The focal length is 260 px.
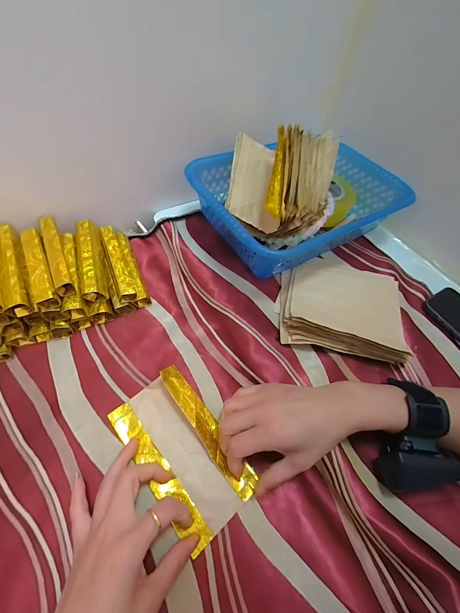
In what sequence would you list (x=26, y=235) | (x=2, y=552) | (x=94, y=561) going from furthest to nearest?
(x=26, y=235)
(x=2, y=552)
(x=94, y=561)

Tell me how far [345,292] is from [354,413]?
183mm

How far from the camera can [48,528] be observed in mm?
230

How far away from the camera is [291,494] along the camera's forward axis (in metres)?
0.261

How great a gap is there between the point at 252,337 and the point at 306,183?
8.75 inches

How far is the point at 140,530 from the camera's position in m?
0.196

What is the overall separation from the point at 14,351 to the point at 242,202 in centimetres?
34.2

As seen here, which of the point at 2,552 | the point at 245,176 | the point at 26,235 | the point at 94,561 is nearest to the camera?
the point at 94,561

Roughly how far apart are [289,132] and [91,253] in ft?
1.074

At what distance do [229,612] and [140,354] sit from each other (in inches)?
9.54

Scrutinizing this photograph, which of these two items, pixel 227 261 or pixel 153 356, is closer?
pixel 153 356

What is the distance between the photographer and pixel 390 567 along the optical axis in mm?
231

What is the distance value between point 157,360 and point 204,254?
18.0 cm

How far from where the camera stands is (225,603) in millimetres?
214

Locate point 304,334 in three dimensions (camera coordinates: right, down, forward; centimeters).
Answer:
(9.3, 3.5, 32.8)

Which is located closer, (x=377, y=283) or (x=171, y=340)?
(x=171, y=340)

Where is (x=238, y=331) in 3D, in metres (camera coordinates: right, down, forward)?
(0.011, 0.032, 0.342)

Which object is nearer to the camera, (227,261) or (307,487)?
(307,487)

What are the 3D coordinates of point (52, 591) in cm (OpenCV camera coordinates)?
(-14.1, 22.6, 20.9)

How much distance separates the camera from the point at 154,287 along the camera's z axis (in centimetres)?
39.0

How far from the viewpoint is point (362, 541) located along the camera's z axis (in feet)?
0.806

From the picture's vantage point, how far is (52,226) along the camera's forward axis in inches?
13.81

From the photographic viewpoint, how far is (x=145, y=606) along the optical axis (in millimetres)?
184
